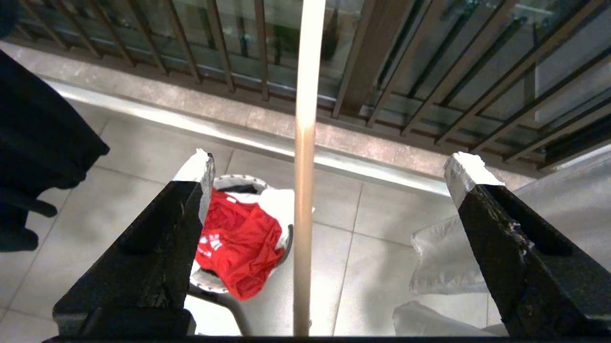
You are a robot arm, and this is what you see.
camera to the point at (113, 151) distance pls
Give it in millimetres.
Depth: 1335 millimetres.

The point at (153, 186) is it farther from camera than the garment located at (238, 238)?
Yes

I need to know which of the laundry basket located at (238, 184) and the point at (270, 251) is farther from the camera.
The laundry basket located at (238, 184) is farther.

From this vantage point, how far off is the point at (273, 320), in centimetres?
Close to 118.2 centimetres.

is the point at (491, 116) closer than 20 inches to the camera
No

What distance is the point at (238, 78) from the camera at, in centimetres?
109.3 centimetres or so.

